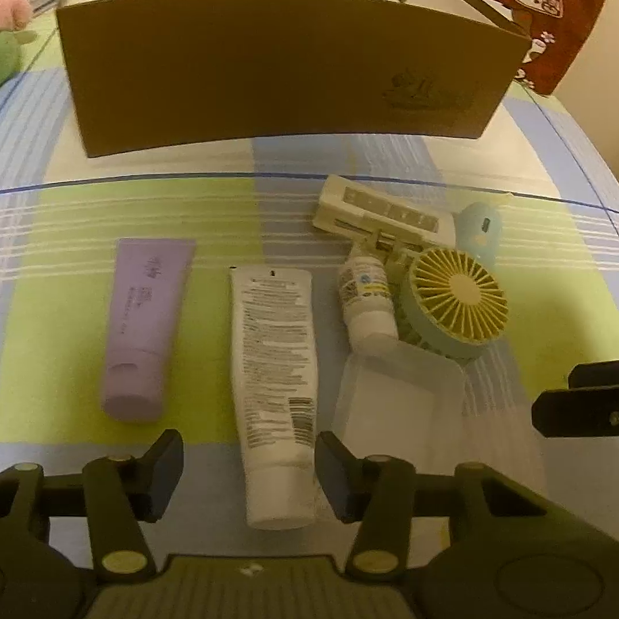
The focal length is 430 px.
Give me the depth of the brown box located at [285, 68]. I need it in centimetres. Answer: 23.7 cm.
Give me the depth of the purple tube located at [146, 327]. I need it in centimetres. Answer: 19.5 cm.
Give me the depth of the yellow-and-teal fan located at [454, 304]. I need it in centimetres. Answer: 20.3 cm.
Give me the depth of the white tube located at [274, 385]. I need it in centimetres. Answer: 19.0 cm.
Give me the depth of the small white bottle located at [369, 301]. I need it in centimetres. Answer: 20.9 cm.
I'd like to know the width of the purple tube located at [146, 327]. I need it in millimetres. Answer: 33 mm.
